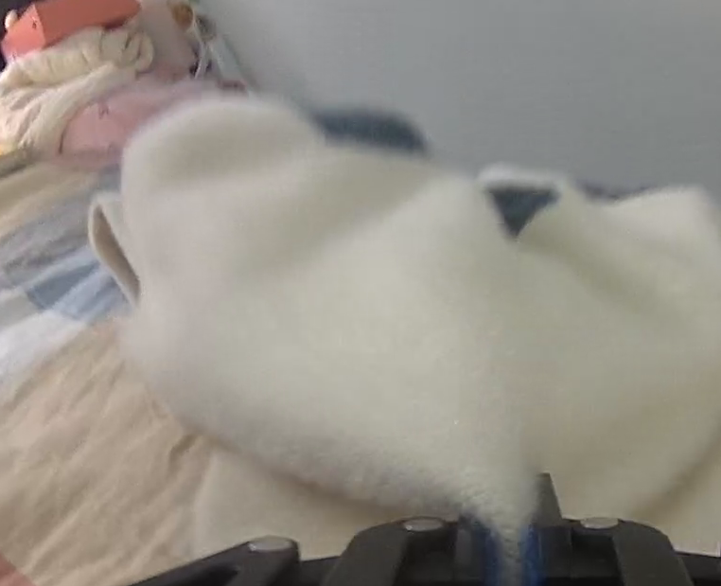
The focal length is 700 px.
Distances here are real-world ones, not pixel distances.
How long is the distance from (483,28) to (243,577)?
65.13 inches

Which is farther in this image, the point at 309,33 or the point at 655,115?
the point at 309,33

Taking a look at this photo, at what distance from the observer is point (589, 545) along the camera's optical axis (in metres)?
0.092

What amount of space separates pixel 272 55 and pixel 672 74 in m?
1.089

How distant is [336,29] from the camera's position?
1.776 metres

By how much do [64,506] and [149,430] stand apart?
0.074 metres

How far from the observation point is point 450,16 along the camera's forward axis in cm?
159.9

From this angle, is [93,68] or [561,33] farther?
[93,68]

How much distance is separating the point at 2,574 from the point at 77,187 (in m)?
0.675

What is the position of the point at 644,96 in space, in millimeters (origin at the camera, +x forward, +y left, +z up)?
(1436, -618, 447)

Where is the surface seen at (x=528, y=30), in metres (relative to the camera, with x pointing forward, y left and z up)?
(1.514, -0.367, 0.608)

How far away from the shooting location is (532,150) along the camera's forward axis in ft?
5.378

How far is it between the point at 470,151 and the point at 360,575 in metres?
1.713

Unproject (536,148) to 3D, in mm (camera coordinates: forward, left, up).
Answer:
(1632, -416, 351)

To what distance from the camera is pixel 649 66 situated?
1.400m

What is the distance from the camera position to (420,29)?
5.433 ft

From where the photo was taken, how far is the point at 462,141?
1727 millimetres

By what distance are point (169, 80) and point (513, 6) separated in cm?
89.7

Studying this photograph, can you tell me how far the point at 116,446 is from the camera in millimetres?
401

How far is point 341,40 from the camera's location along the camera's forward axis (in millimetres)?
1785
